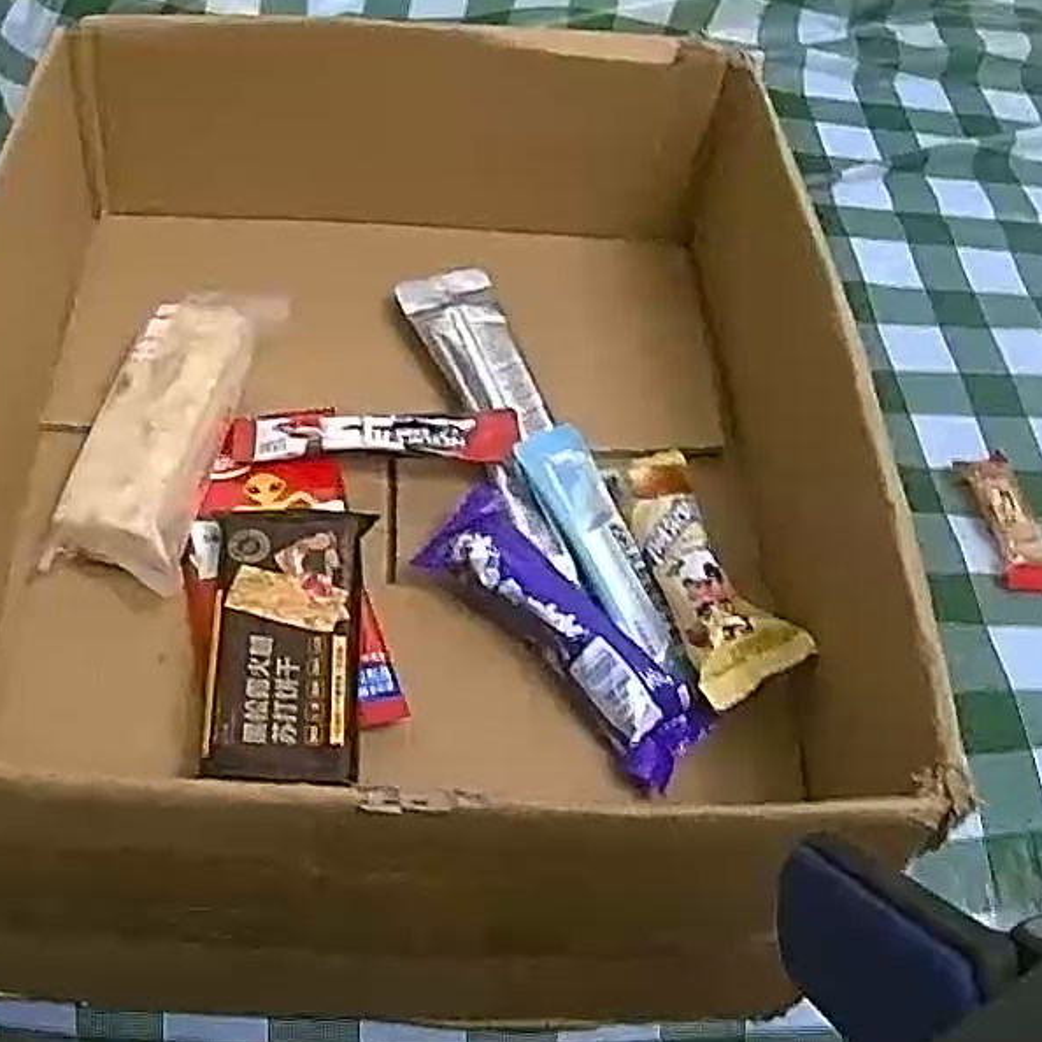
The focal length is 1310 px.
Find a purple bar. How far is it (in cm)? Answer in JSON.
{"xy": [563, 632], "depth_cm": 40.2}
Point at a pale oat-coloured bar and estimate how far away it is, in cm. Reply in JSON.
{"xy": [160, 439], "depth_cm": 44.4}
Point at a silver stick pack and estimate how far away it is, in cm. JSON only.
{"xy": [472, 351], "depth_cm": 49.7}
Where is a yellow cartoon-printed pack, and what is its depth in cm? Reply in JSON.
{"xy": [700, 579], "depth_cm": 41.1}
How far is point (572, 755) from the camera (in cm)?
40.4
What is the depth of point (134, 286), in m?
0.54
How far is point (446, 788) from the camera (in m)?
0.40
